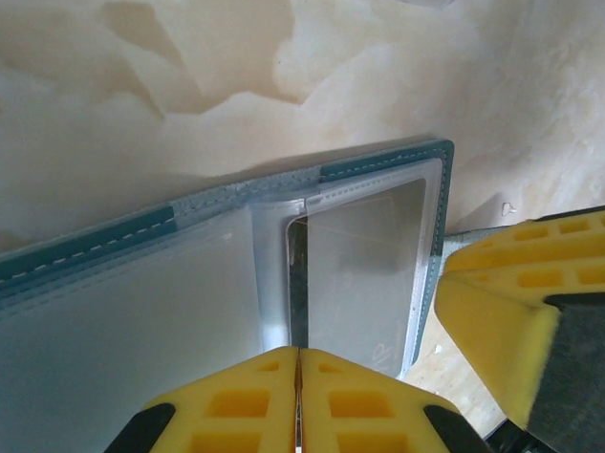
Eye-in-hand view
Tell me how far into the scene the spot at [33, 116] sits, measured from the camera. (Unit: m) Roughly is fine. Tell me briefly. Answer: 0.06m.
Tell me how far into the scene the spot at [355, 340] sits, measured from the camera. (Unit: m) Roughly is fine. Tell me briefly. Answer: 0.14m.
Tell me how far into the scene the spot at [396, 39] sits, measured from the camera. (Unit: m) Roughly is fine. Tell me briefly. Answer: 0.10m.
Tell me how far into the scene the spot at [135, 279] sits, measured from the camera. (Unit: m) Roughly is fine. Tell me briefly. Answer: 0.08m.
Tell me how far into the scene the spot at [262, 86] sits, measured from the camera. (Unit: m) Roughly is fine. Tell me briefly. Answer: 0.09m.
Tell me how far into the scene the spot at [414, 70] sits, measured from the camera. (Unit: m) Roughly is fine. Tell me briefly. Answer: 0.11m.
